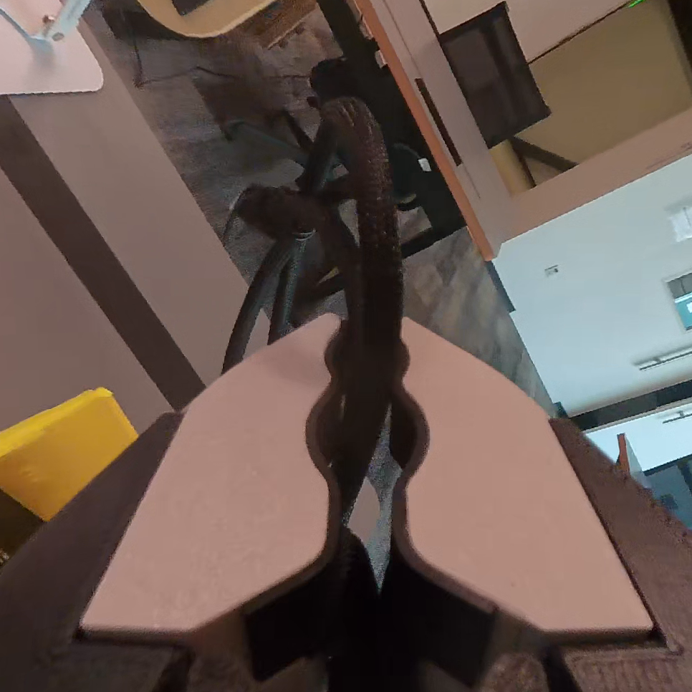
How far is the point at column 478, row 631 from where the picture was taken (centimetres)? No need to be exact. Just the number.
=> 7
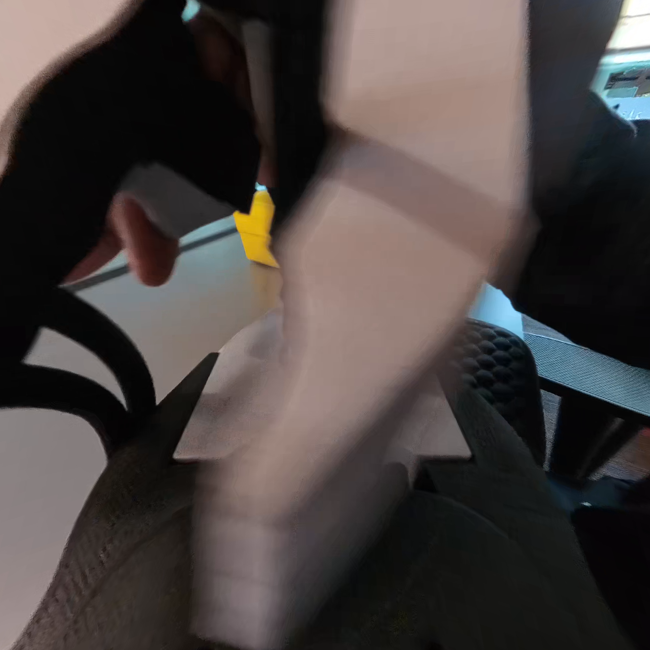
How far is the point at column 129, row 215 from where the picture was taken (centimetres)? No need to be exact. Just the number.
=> 9
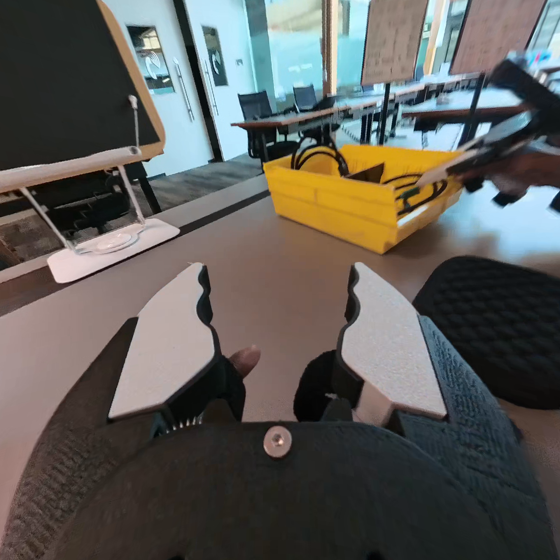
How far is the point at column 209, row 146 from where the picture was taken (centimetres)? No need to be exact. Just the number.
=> 472
